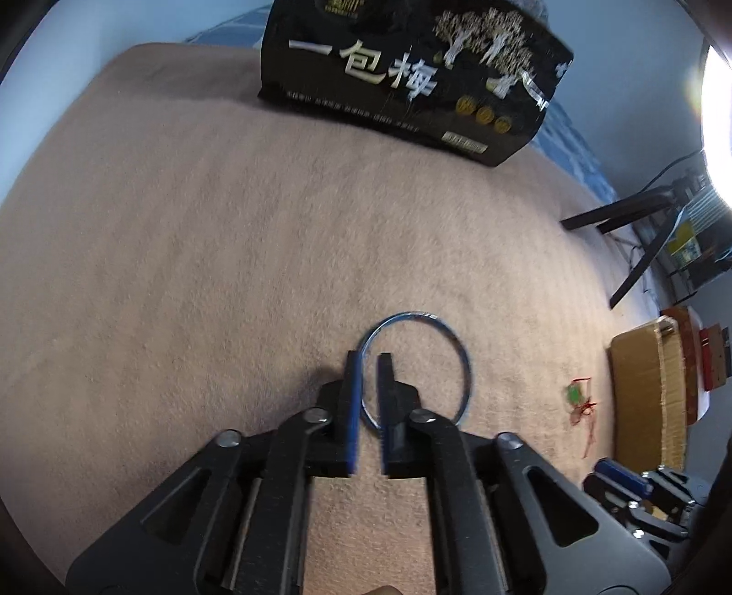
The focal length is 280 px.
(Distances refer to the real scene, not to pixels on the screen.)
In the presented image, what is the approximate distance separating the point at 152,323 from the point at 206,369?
3.6cm

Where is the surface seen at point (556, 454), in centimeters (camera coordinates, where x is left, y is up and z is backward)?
(-13.7, -12.1, -14.4)

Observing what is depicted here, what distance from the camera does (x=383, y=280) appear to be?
15.4 centimetres

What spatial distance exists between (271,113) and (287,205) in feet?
0.314

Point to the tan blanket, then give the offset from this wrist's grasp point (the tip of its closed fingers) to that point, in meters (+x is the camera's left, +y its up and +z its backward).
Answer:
[183,256], offset (0.094, 0.051, 0.009)

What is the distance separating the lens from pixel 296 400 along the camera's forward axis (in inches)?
4.57

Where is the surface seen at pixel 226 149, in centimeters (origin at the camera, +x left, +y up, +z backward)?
(9.3, 9.2, -15.3)

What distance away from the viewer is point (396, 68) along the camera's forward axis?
0.512 feet

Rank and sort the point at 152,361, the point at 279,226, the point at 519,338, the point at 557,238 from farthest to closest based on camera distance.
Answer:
the point at 557,238 > the point at 519,338 > the point at 279,226 > the point at 152,361

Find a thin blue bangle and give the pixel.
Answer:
(412,314)

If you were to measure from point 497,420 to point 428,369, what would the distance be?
58 mm

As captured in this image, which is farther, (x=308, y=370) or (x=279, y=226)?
(x=279, y=226)

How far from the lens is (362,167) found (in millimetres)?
184

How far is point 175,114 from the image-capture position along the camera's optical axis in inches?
5.92

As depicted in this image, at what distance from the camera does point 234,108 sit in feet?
0.556

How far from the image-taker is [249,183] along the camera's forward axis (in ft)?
0.491

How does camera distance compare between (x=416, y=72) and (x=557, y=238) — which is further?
(x=557, y=238)

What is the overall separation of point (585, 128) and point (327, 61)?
5.806 feet

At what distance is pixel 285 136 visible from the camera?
17.3cm
